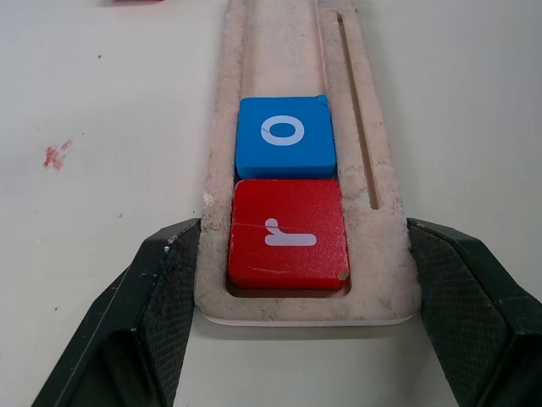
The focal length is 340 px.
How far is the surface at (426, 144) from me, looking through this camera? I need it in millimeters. 119
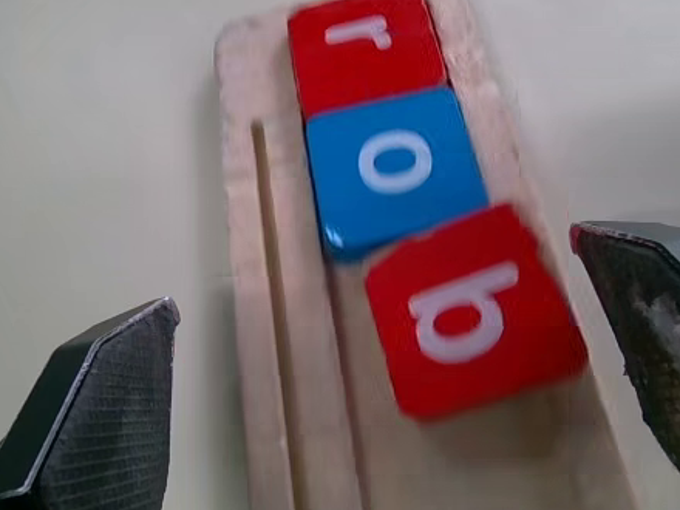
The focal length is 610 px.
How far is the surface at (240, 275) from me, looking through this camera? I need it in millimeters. 119
